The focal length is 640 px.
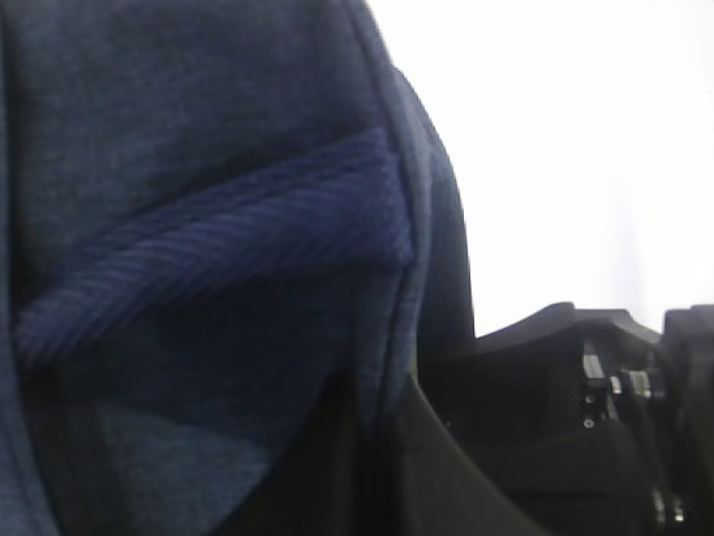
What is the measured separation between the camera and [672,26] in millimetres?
624

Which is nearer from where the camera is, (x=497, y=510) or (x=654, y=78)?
(x=497, y=510)

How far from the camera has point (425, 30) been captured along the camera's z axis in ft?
1.483

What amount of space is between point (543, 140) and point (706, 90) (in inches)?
10.08

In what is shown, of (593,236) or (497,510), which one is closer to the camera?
(497,510)

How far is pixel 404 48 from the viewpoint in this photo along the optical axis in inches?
17.33

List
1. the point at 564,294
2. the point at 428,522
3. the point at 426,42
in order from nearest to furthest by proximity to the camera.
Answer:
1. the point at 428,522
2. the point at 426,42
3. the point at 564,294

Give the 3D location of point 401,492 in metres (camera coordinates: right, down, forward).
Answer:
(0.006, 0.028, 0.081)

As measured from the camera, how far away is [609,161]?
0.555 metres

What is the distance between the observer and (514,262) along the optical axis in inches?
19.01

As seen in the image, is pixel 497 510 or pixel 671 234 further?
pixel 671 234

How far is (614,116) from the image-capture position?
1.850 feet

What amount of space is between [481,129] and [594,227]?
0.464ft

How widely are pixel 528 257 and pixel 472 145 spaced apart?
97mm

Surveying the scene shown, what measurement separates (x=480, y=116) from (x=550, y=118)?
79 mm

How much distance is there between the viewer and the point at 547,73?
1.711ft

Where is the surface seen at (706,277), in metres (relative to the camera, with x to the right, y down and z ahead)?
(0.336, 0.009, 0.621)

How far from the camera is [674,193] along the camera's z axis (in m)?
0.601

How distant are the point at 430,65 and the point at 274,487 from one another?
0.414 meters

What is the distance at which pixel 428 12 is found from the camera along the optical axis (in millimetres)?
454

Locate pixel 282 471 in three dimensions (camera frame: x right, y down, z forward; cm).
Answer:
(-1.0, 2.7, 8.5)

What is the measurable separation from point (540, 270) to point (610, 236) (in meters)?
0.095

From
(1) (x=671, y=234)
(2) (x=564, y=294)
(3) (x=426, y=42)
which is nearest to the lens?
(3) (x=426, y=42)
